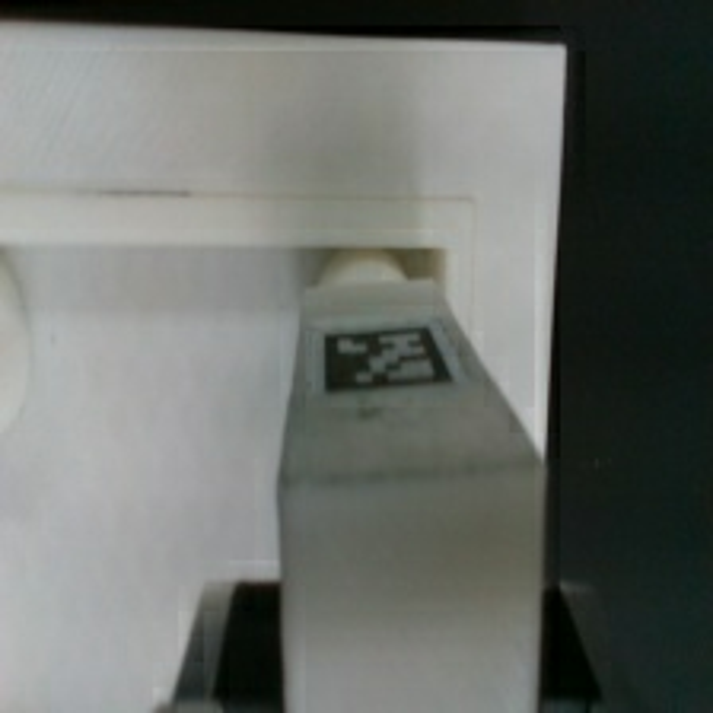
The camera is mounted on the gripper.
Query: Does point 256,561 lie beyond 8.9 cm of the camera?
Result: Yes.
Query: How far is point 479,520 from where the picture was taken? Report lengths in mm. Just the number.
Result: 61
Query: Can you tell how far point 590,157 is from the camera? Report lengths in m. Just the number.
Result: 0.150
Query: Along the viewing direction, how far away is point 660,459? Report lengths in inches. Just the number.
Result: 6.5
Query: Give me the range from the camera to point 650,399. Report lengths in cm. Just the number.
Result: 16.2
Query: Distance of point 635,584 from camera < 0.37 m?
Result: Yes.
